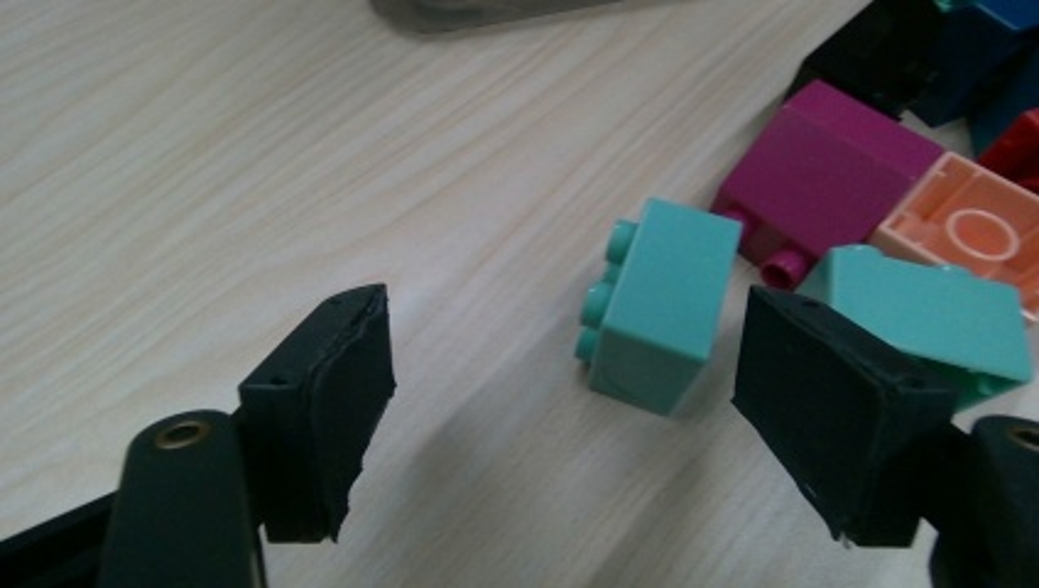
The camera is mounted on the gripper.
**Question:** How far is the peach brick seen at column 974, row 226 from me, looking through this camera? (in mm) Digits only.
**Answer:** 115

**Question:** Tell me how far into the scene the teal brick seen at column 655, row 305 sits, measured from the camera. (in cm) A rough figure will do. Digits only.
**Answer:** 10

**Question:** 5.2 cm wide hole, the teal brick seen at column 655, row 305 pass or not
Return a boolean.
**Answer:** True

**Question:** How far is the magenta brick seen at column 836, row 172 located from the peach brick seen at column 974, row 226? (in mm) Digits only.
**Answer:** 32

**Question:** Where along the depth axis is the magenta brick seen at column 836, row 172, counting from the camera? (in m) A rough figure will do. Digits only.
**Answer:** 0.12

